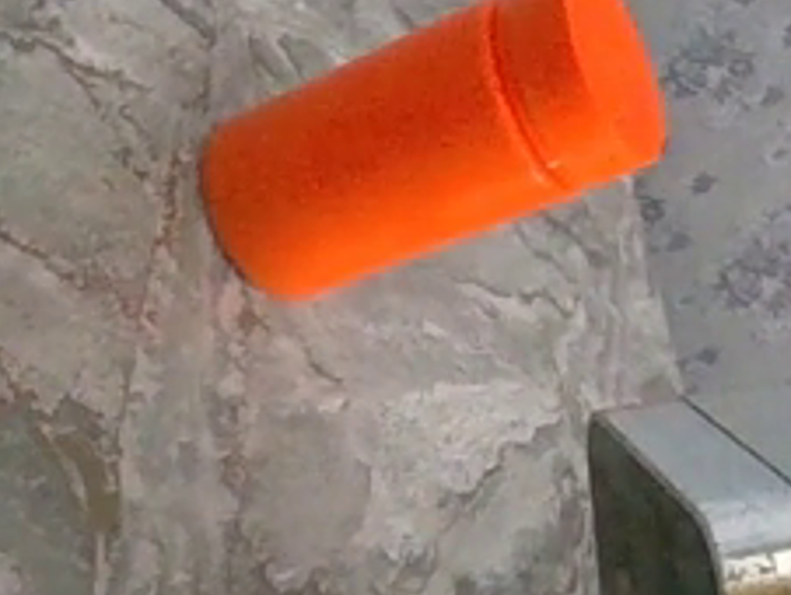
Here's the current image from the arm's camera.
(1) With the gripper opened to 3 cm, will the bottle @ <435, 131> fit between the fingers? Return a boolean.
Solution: false
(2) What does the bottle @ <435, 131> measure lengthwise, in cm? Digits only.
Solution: 11.9
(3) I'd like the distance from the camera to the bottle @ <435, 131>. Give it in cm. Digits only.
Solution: 32.6
